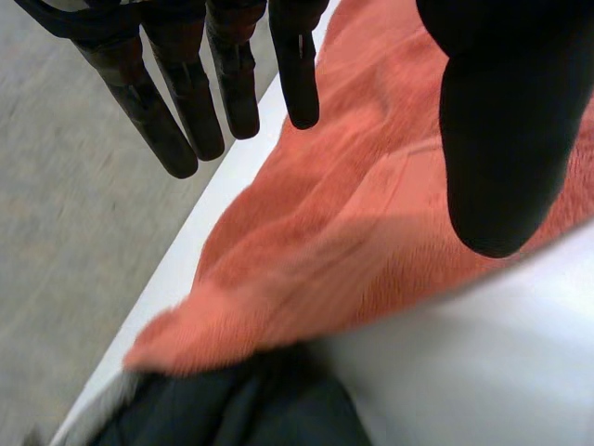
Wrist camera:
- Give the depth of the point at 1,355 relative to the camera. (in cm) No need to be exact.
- About 46 centimetres.
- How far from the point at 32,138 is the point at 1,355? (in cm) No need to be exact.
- About 28 centimetres apart.
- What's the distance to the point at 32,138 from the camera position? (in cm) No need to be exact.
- Estimated at 47 centimetres.
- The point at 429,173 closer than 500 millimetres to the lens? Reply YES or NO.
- YES
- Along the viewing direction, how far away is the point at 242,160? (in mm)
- It's about 551 millimetres away.
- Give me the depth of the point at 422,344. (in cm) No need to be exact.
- Maybe 18 centimetres.
